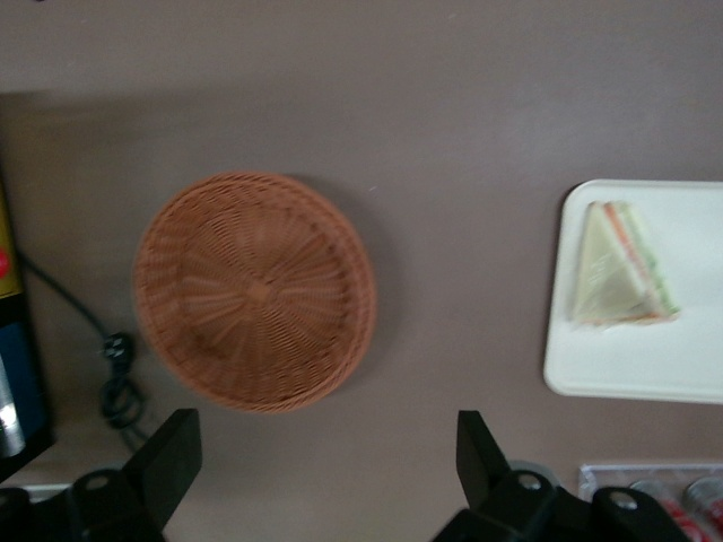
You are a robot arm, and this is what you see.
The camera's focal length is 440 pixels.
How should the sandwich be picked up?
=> Grip it gently by its sides so the soft bread and filling aren't squashed.
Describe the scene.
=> A round woven basket sits on a plain grey-brown surface, with a wrapped sandwich on a white tray to its right. A dark cable and part of a yellow, black and blue object are at the left edge. Black gripper fingers show at the bottom, near a clear container holding cans at the lower right.
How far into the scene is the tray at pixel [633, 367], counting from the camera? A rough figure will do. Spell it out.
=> Fifty-four centimetres.
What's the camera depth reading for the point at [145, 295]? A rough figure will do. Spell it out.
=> Fifty-three centimetres.
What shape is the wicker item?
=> Round, like a shallow bowl
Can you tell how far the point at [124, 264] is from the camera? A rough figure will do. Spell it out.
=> Fifty-eight centimetres.
